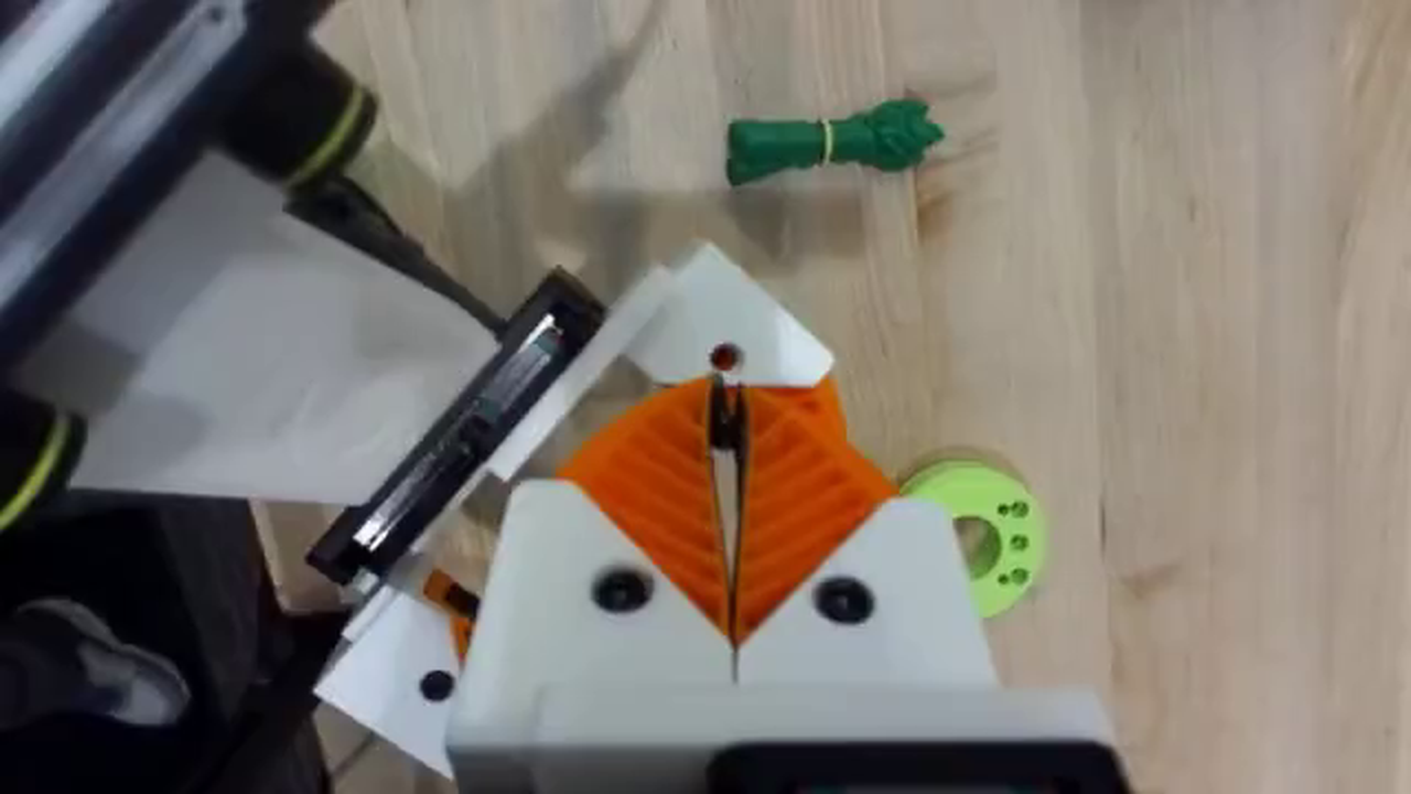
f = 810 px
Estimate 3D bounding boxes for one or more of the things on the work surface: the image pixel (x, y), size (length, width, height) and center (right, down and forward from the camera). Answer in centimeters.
green toy broccoli bunch: [891, 135]; [9.8, 3.0, 2.4]; [5.9, -12.1, 38.2] cm

